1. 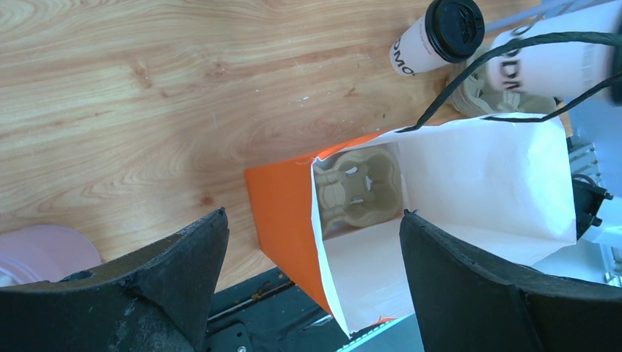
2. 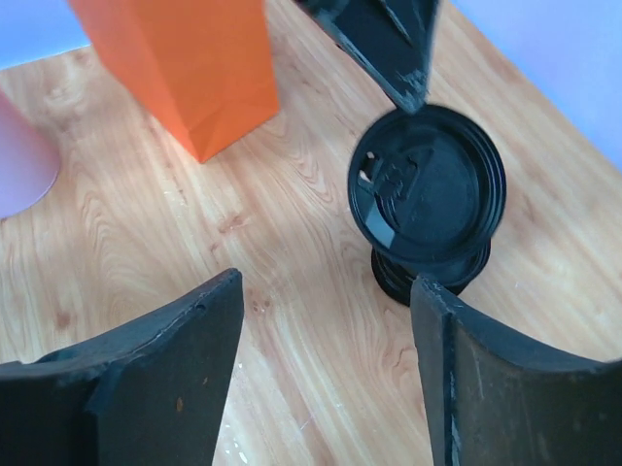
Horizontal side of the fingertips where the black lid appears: right
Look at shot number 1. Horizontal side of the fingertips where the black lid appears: right
